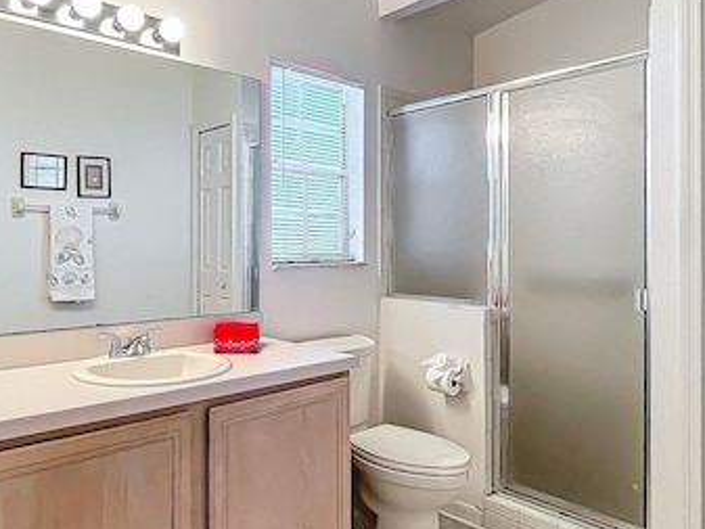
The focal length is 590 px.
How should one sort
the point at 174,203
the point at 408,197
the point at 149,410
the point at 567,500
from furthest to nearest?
the point at 408,197 > the point at 567,500 > the point at 174,203 > the point at 149,410

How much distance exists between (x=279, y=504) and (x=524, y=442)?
126cm

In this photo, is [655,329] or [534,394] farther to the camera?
[534,394]

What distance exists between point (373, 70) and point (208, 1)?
3.22 ft

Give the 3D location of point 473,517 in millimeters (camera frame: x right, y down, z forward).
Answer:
(513, 1115, 2741)

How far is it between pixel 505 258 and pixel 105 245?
1.67m

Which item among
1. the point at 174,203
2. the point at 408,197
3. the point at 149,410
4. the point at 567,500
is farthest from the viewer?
the point at 408,197

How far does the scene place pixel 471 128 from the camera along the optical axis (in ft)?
9.00

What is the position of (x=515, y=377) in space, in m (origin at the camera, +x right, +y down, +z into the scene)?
(0.68, 0.48, 2.65)

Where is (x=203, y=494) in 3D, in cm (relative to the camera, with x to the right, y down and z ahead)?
(-42, 63, 161)

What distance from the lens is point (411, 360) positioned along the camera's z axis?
2922 millimetres

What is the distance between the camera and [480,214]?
2731 mm

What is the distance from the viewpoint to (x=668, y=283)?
2.14 metres

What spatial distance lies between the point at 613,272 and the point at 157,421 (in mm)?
1741

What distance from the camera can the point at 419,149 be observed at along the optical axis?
2937 mm

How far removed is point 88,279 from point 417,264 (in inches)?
63.1

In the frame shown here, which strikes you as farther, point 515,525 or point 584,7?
point 584,7

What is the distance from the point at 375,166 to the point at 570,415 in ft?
4.57

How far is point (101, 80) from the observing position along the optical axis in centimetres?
189

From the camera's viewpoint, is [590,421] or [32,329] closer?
[32,329]

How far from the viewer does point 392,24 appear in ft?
9.82

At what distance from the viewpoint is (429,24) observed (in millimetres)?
3224

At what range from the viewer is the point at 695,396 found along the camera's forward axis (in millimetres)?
2092
